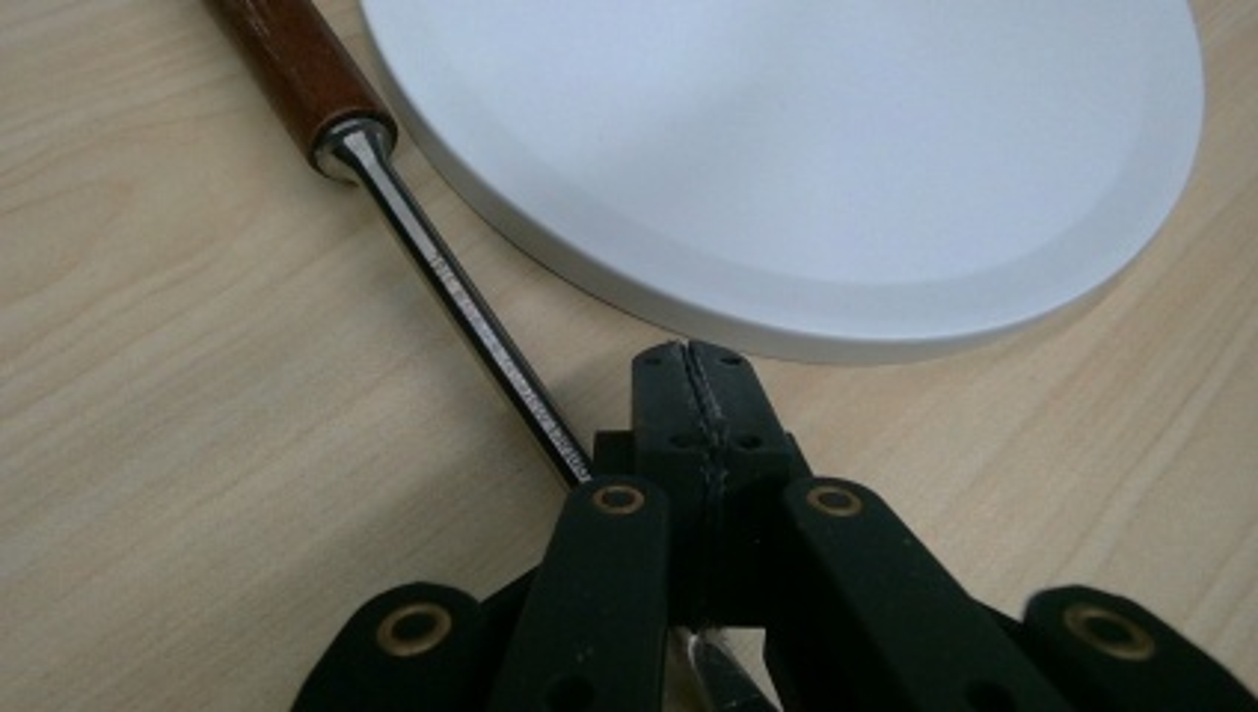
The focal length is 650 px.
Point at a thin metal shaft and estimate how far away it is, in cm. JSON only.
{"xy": [351, 155], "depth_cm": 11.9}
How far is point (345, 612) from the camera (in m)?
0.103
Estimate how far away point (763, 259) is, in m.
0.125
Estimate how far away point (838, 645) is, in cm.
5.7
